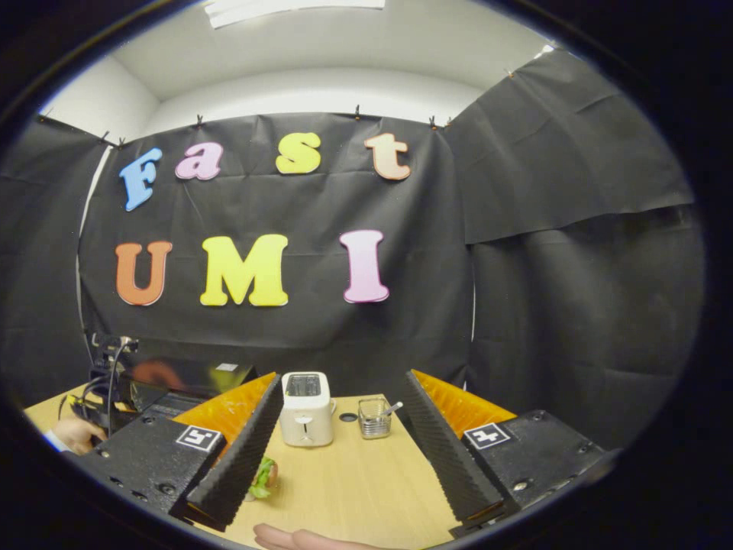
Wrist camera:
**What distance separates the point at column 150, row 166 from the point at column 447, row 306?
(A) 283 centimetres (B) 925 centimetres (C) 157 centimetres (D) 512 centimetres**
C

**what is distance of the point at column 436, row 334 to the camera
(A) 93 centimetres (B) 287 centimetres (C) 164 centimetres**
A

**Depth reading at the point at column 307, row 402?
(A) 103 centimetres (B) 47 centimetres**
B

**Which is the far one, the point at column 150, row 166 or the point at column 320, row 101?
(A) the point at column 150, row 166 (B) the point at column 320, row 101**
B

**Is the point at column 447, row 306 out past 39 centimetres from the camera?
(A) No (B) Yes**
B

